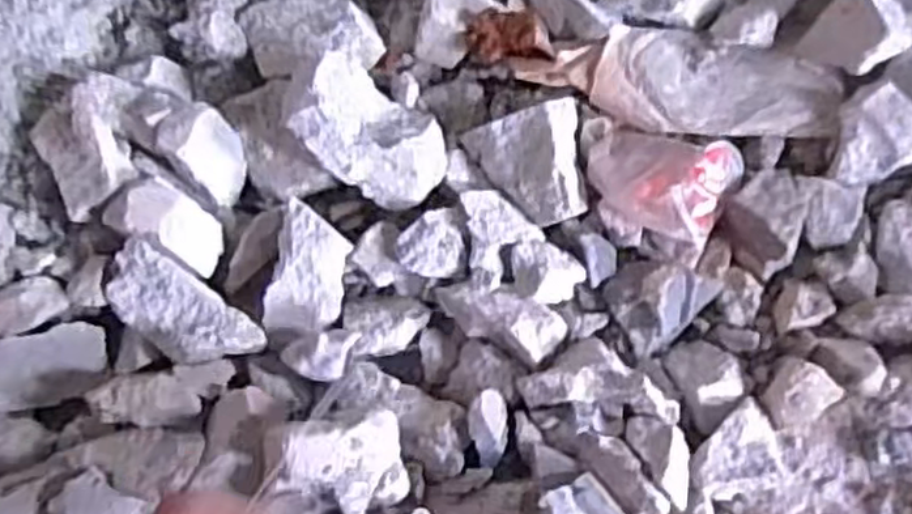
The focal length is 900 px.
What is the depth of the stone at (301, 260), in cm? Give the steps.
Edge pixels: (300, 201), (269, 335)
Real span ~ 8.7 cm
Apparent span = sqrt((300 - 269)**2 + (335 - 201)**2) = 138 px
Depth = focal length * real span / apparent span = 900 * 8.7 / 138 = 56.7 cm
